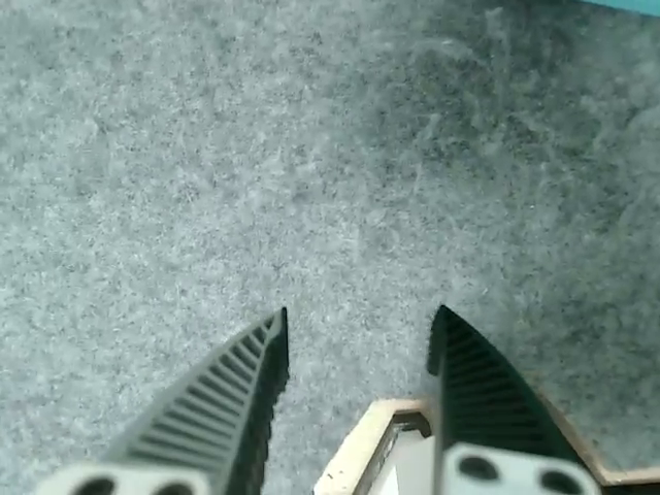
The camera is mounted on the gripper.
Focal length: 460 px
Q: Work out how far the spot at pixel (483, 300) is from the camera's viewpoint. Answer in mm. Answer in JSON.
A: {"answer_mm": 198}
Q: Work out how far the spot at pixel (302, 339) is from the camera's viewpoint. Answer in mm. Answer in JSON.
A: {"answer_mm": 210}
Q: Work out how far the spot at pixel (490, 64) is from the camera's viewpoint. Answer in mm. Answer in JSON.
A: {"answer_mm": 173}
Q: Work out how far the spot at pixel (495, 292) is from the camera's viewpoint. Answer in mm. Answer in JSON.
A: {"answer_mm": 197}
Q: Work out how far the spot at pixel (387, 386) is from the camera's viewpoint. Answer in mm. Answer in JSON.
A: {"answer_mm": 212}
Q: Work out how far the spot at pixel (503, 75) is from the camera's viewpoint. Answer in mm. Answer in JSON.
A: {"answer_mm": 174}
